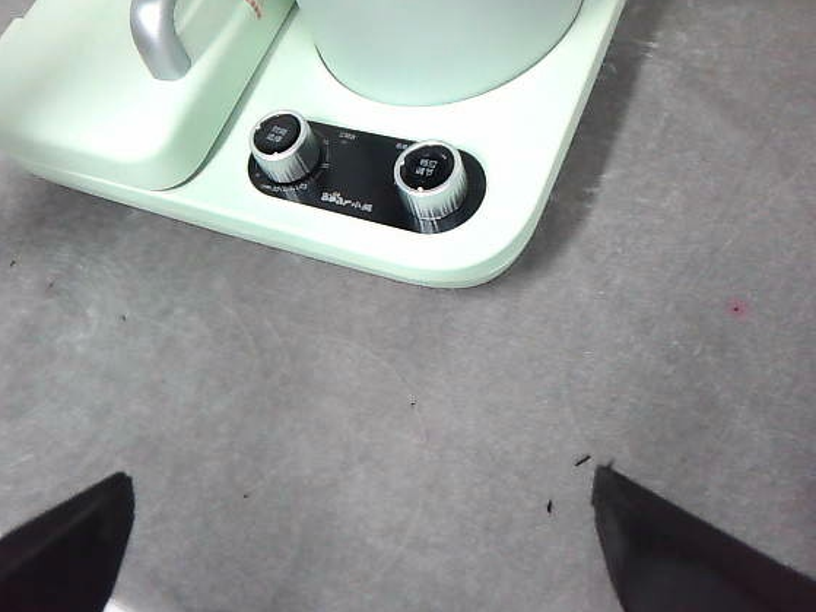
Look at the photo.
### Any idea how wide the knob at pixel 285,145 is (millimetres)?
Maybe 32 millimetres.

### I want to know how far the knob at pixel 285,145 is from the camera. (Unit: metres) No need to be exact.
It's about 0.34 metres away.

